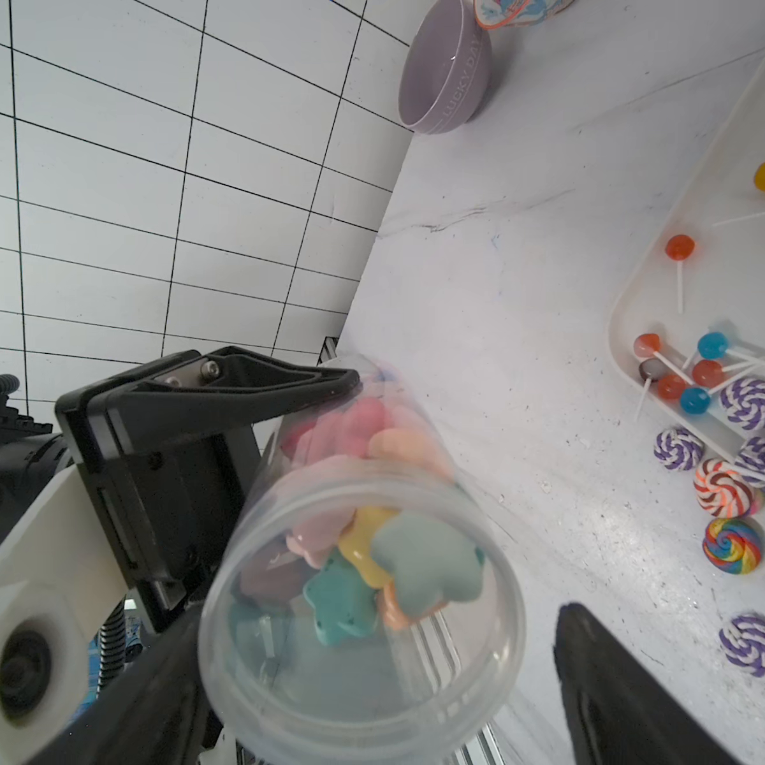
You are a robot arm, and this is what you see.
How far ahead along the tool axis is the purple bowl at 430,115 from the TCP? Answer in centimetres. 42.5 cm
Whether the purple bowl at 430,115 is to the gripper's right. yep
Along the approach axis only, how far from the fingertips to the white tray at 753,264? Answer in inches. 6.7 in
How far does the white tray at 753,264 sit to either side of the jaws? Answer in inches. right: 7.7 in
